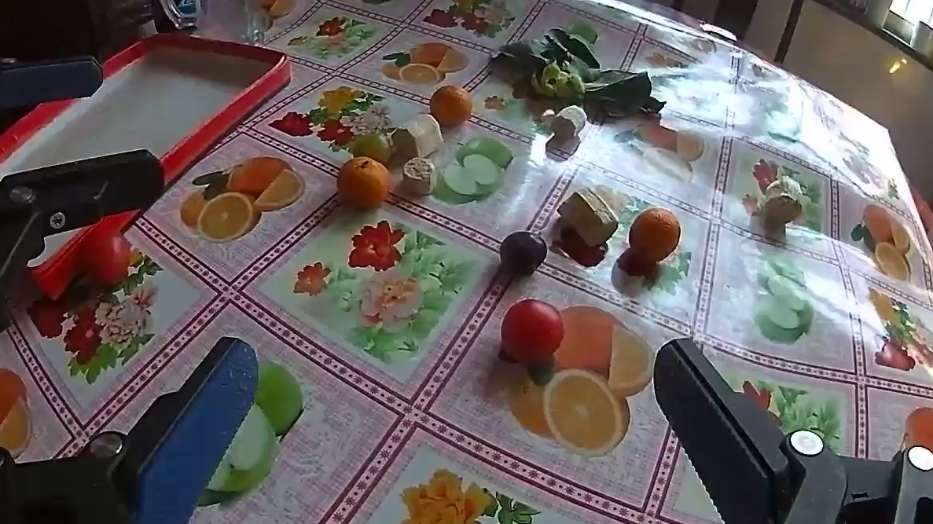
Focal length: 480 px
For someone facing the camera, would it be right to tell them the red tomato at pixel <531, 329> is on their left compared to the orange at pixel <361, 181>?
yes
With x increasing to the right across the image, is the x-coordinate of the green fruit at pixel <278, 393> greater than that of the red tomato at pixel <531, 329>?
no
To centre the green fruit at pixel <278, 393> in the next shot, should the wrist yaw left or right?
left
